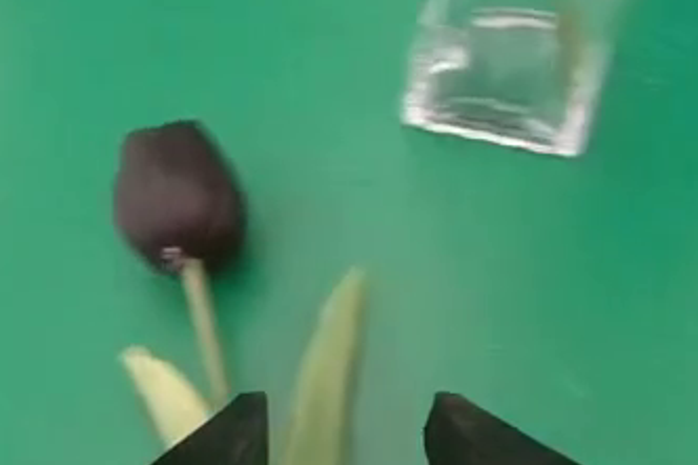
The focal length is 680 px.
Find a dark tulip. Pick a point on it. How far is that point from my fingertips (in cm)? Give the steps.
Where the fingertips would meet: at (351, 427), depth ≈ 11.0 cm
Dark tulip: at (177, 196), depth ≈ 16.8 cm
Forward = object depth − fingertip depth = 16.8 − 11.0 = 5.8 cm
Right of the fingertips ≈ -3.7 cm
Down from the fingertips ≈ -4.6 cm
Straight-line distance = √(forward² + right² + down²) = √(5.8² + (-3.7)² + (-4.6)²) = 8.3 cm
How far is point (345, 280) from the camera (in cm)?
17.7
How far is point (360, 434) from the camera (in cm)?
15.7
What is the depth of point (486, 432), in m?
0.091
